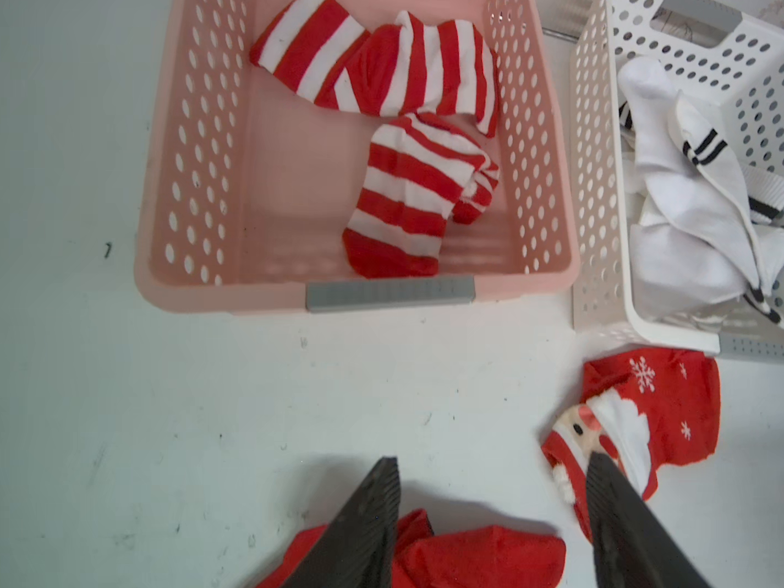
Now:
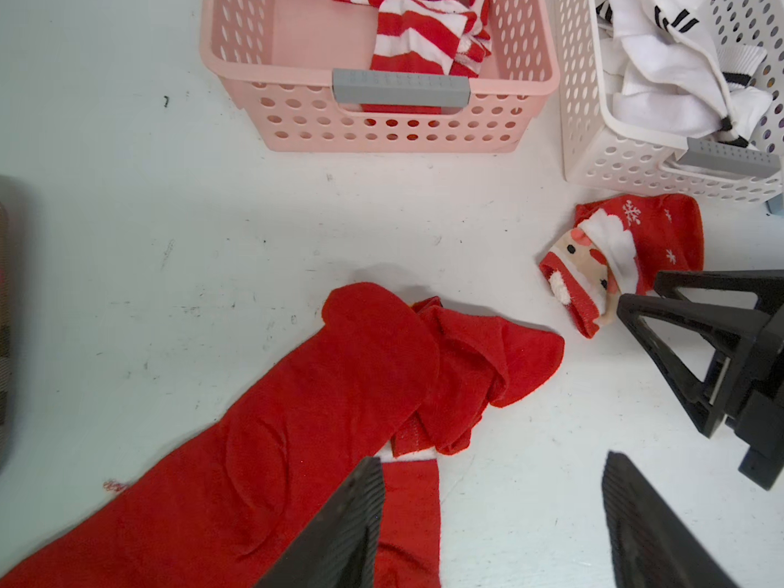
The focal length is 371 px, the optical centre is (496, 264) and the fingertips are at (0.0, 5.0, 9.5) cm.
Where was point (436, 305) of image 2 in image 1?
[422, 537]
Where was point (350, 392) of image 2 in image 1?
out of view
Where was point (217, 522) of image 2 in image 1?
out of view
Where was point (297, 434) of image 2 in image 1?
out of view
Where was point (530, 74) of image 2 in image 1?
[545, 255]
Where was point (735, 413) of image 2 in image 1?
out of view
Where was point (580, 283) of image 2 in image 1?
[586, 477]
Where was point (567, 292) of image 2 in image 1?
[572, 490]
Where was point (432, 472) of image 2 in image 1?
out of view
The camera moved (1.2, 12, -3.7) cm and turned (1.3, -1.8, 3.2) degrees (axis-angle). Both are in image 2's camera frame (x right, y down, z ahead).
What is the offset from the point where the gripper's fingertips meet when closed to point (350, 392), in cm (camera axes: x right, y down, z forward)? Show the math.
Same point in image 1: out of view, so can't triangulate
Depth by eye ≈ 21.6 cm
Right of the camera ≈ -8.5 cm
Down from the camera ≈ 7.0 cm
From the fingertips = (right, down, depth) − fingertips = (-8.5, 7.0, 21.6) − (0.0, 5.0, 9.5) = (-8.5, 2.0, 12.1) cm
Would closing now pinch that exact spot? no
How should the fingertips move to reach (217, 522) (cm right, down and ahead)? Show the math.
Same point in image 1: out of view, so can't triangulate
Depth by eye ≈ 19.2 cm
Right of the camera ≈ -14.5 cm
Down from the camera ≈ 12.6 cm
From the fingertips = (right, down, depth) − fingertips = (-14.5, 12.6, 19.2) − (0.0, 5.0, 9.5) = (-14.5, 7.6, 9.7) cm
Would closing now pinch that exact spot? no
